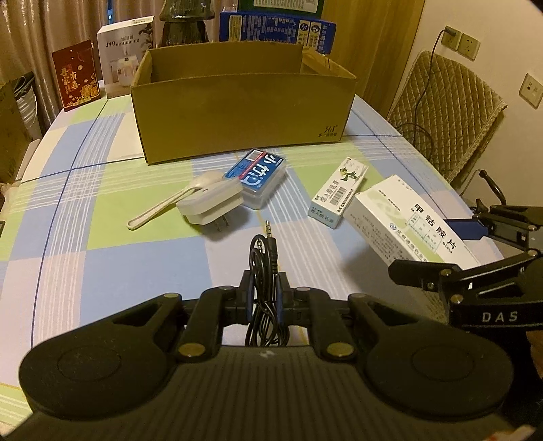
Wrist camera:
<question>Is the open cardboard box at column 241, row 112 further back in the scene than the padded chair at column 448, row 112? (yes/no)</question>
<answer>no</answer>
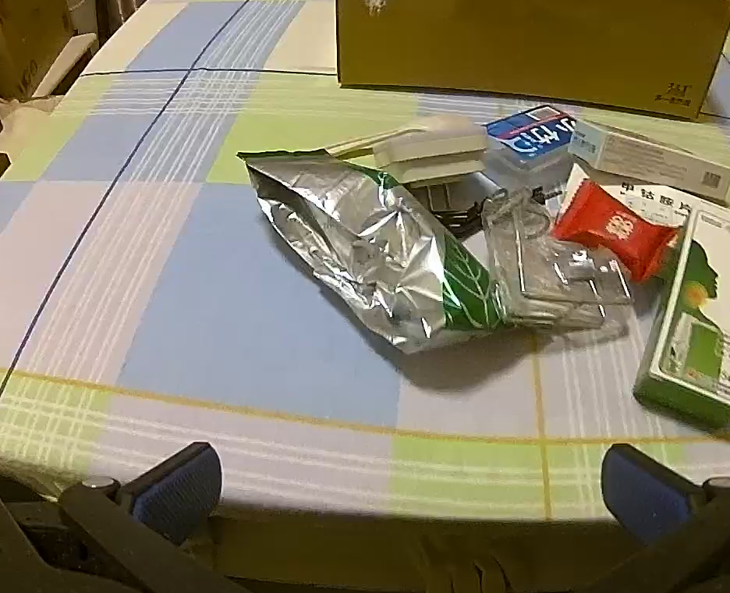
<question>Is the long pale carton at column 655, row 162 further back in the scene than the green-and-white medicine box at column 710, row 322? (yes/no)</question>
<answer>yes</answer>
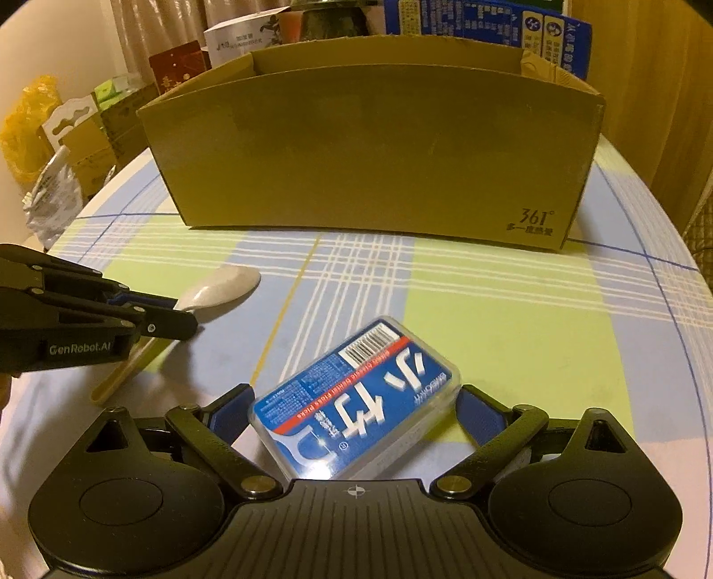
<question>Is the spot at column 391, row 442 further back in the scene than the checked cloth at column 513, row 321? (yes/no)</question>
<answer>no</answer>
